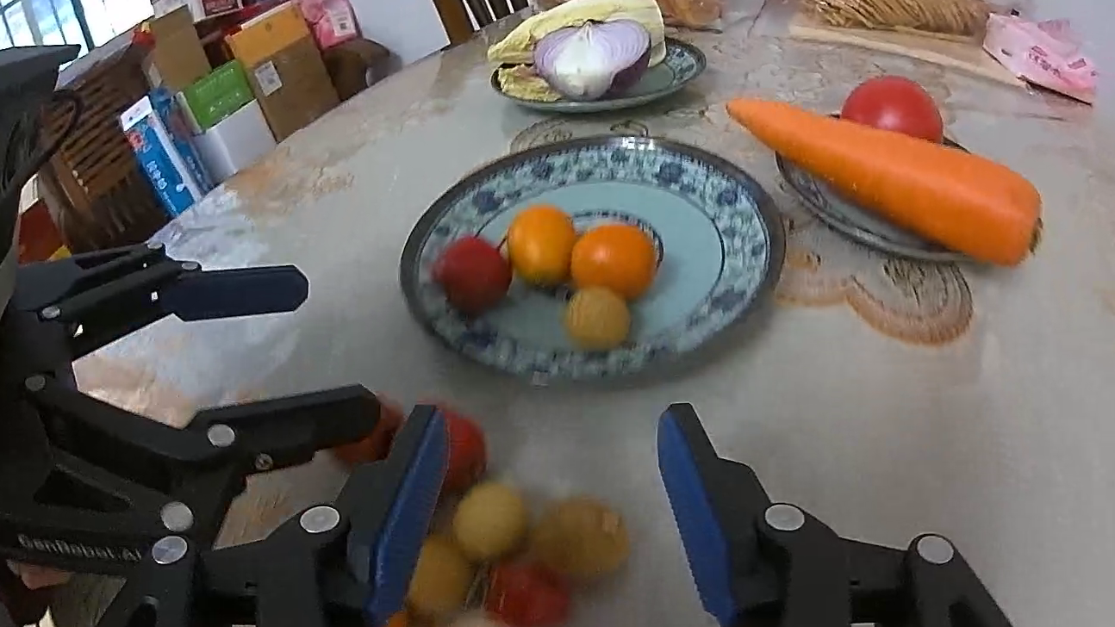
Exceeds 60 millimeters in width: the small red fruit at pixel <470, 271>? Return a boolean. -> false
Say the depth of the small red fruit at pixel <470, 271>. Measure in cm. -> 21.3
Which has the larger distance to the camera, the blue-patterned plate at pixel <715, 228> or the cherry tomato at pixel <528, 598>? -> blue-patterned plate
